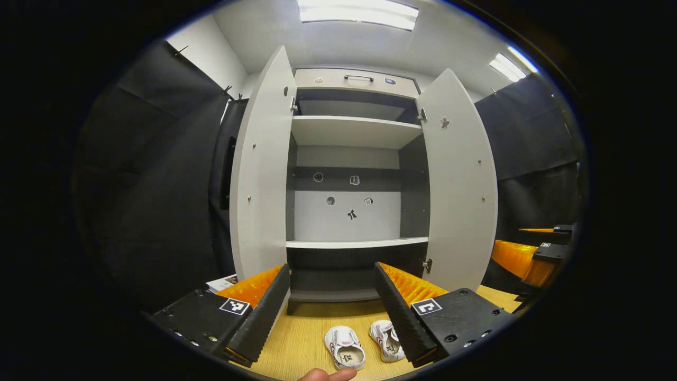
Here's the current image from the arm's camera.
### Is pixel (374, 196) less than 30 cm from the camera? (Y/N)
N

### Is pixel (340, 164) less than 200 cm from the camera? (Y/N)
Y

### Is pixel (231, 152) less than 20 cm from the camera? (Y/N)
N

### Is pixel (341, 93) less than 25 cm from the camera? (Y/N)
N

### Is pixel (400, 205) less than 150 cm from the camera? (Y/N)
Y

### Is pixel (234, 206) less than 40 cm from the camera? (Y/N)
Y

